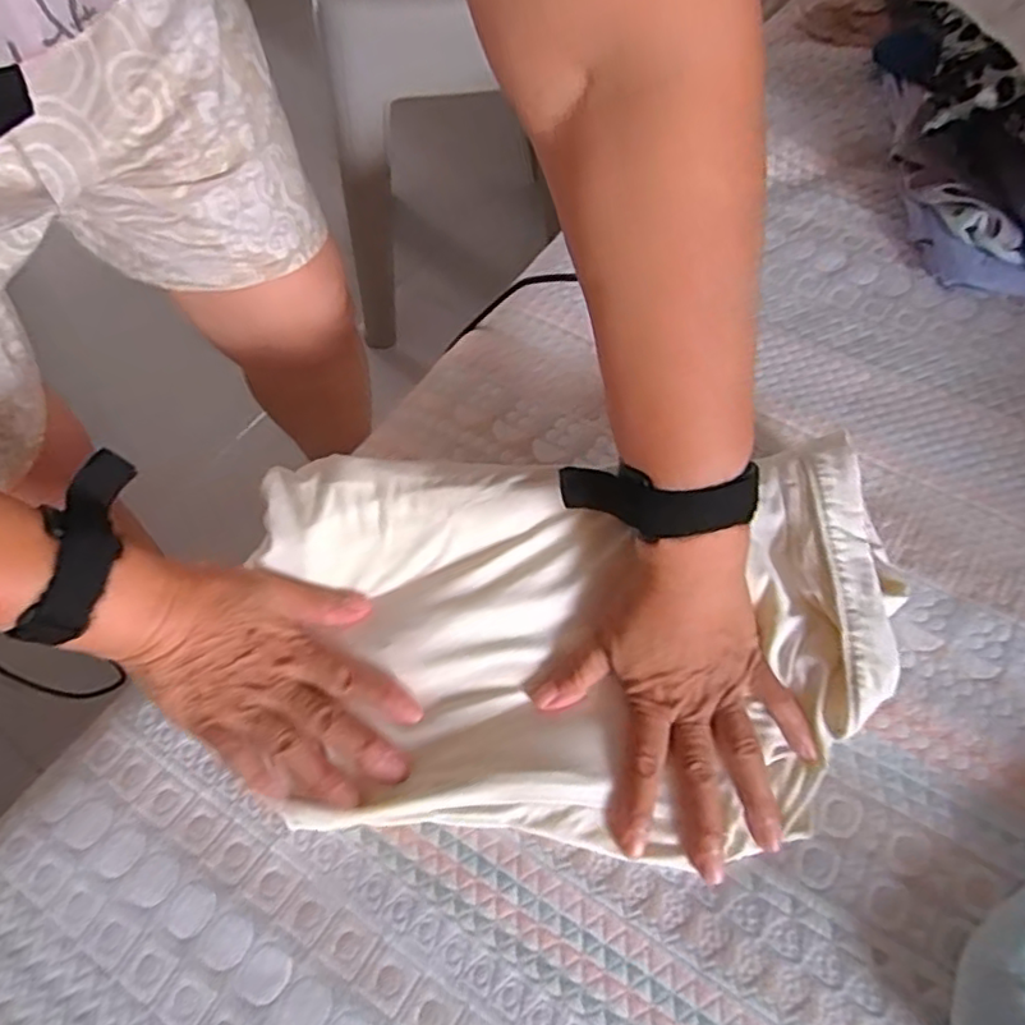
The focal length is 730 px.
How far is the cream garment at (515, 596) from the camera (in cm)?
38.6
